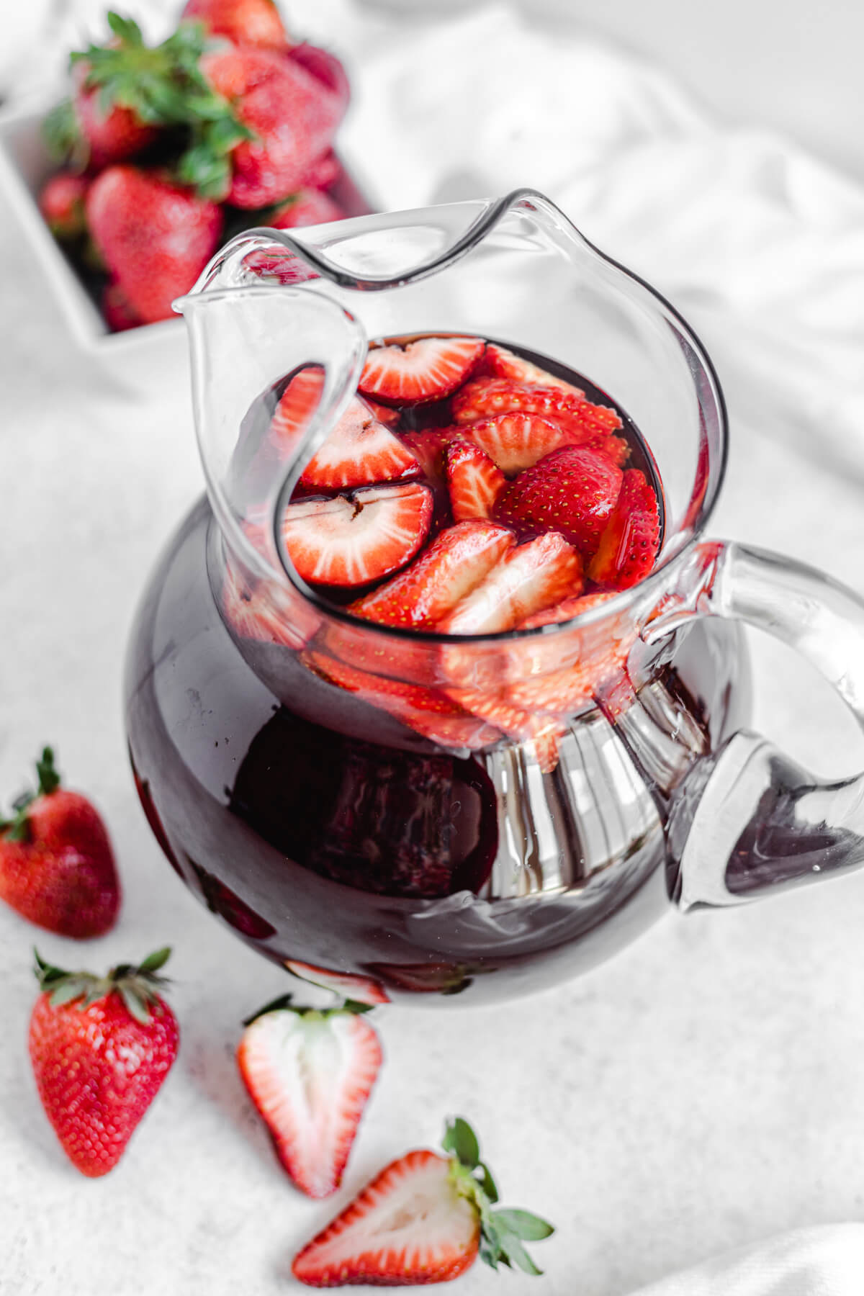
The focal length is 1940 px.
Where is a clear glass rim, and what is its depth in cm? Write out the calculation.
Location: (420, 273)
Endpoints: (358, 219), (630, 604)
Size in pixels = √((630 - 358)² + (604 - 219)²) = 471 px
Real size ≈ 7.9 cm
Depth = focal length · real size / size in pixels = 1940 · 7.9 / 471 = 32.5 cm
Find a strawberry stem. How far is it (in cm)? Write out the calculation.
Location: (483, 1199)
Endpoints: (447, 1122), (533, 1276)
Size in pixels = √((533 - 447)² + (1276 - 1122)²) = 176 px
Real size ≈ 3.5 cm
Depth = focal length · real size / size in pixels = 1940 · 3.5 / 176 = 38.6 cm
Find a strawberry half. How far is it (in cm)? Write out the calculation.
Location: (421, 1224)
Endpoints: (294, 1263), (546, 1221)
Size in pixels = √((546 - 294)² + (1263 - 1221)²) = 255 px
Real size ≈ 5.0 cm
Depth = focal length · real size / size in pixels = 1940 · 5.0 / 255 = 38.0 cm
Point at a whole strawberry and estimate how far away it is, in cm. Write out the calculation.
Location: (101, 1055)
Endpoints: (86, 1172), (111, 970)
Size in pixels = √((111 - 86)² + (1172 - 970)²) = 204 px
Real size ≈ 4.1 cm
Depth = focal length · real size / size in pixels = 1940 · 4.1 / 204 = 39.0 cm
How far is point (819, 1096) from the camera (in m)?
0.408
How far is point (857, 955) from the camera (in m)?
0.427
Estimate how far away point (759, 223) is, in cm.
53.5
